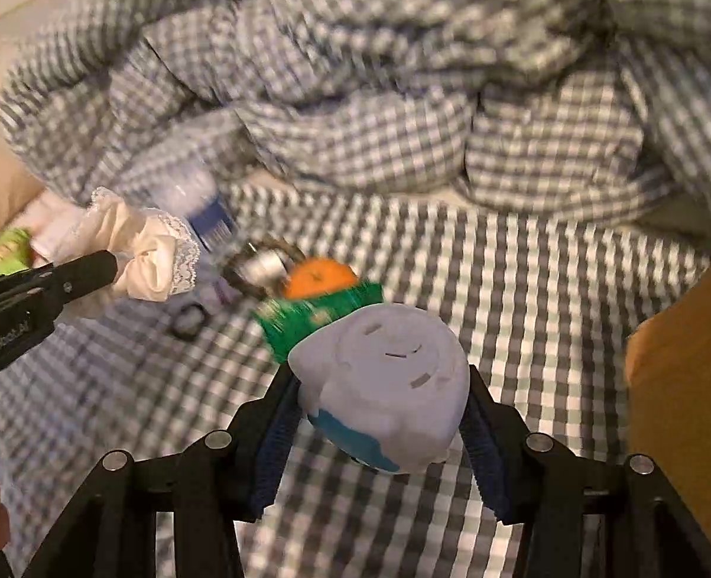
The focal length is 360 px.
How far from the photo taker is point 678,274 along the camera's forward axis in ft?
0.79

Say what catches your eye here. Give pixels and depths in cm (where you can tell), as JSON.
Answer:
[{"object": "small black ring", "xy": [187, 320]}, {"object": "green packet", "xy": [314, 317], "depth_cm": 23.1}, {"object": "cloth", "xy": [155, 252], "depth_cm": 16.9}]

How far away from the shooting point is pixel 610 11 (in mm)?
168

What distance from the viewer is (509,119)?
0.29 metres

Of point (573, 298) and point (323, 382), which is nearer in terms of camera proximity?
point (323, 382)

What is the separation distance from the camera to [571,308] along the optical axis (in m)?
0.25

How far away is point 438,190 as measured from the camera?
0.37 m

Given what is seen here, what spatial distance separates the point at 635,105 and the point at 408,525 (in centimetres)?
35.2

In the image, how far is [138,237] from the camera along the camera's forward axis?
17.1 centimetres

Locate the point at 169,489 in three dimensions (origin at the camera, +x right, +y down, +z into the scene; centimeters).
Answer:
(-4.2, 4.5, 6.5)

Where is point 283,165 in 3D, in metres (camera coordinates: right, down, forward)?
(-0.081, -0.135, 0.382)

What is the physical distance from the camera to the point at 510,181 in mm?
311

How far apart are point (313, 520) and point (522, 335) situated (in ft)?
0.62

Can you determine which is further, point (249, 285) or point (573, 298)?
point (249, 285)

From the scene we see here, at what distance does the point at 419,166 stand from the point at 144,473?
0.33 metres

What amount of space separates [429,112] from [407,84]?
34mm

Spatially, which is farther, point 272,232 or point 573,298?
point 272,232

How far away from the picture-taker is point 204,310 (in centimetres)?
30.0
